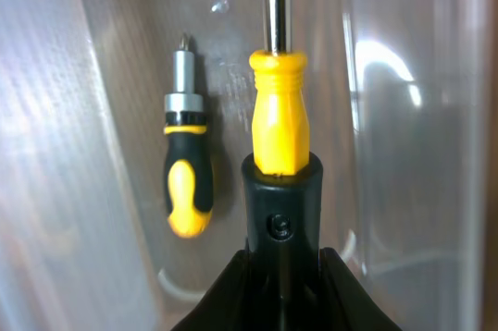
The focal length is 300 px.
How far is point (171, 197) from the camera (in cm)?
18.1
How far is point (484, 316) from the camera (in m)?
0.27
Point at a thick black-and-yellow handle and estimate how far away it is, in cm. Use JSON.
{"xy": [188, 165], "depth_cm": 17.8}
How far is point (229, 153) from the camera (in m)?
0.21
